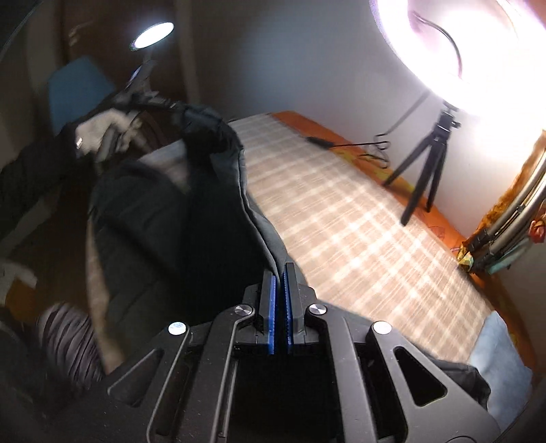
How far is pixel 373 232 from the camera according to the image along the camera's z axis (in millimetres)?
306

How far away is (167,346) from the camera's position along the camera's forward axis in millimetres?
54

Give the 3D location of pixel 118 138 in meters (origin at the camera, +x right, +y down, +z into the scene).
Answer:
(-0.328, -0.176, 0.319)

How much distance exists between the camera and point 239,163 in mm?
192

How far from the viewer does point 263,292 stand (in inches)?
3.59

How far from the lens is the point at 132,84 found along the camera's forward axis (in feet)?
0.897

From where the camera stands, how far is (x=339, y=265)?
0.883 ft

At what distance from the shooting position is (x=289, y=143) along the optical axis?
1.560ft

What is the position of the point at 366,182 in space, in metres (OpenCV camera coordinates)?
(0.184, -0.082, 0.388)

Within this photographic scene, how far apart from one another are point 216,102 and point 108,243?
123.1 centimetres

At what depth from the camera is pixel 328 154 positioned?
17.63 inches

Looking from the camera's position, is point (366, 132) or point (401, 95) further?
point (366, 132)

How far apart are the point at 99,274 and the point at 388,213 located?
1.643ft

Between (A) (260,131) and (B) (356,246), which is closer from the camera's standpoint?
(B) (356,246)

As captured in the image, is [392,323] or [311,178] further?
[311,178]

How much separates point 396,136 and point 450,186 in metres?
0.160

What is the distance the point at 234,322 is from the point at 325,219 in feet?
0.888

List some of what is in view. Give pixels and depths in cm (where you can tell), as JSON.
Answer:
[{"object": "bright ring lamp", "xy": [478, 51]}, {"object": "checked cover", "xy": [358, 222], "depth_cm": 31.9}, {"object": "pants", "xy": [191, 222]}, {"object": "tripod", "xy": [430, 162], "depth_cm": 26.4}]
